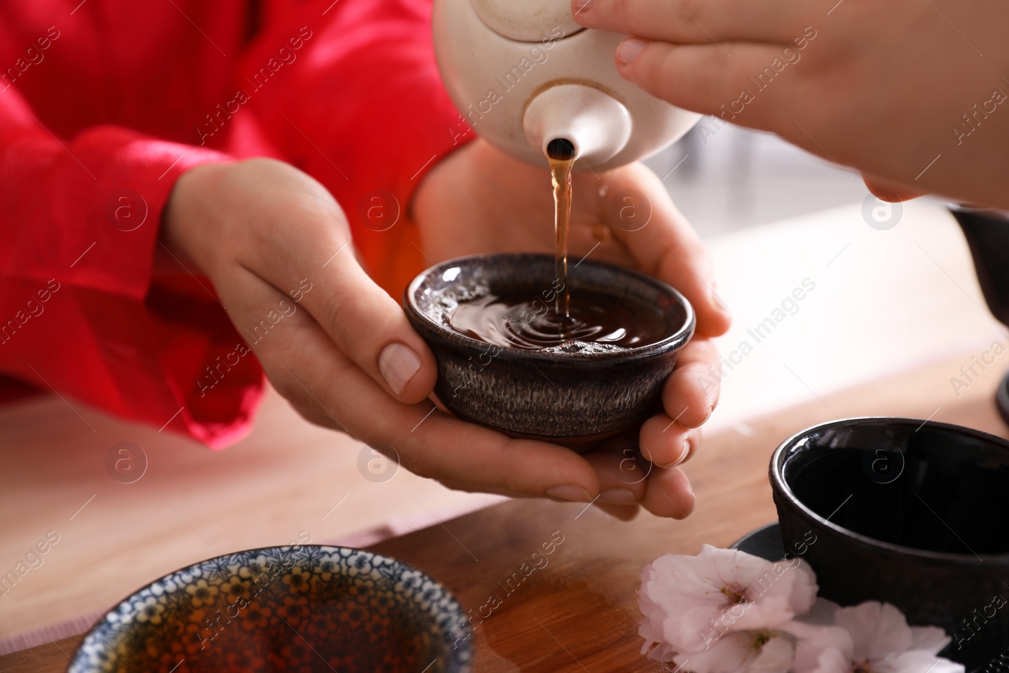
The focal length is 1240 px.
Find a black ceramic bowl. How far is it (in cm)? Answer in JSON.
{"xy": [546, 376], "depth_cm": 33.3}
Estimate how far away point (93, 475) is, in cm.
41.8
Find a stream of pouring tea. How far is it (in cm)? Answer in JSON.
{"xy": [561, 221], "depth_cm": 39.4}
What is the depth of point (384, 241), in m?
0.53
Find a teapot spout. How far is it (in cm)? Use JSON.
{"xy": [577, 122], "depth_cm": 35.4}
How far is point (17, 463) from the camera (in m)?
0.42
